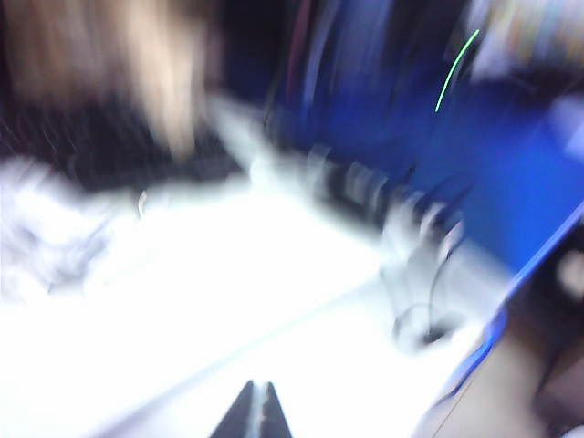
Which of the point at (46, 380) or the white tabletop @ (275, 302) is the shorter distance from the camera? point at (46, 380)
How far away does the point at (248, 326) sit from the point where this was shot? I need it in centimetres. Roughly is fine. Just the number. 33
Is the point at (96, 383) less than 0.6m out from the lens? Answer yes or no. yes
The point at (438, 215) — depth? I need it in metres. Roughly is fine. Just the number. 0.66
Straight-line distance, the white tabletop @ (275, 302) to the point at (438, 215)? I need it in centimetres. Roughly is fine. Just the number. 39
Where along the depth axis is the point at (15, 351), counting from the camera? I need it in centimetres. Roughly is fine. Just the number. 25
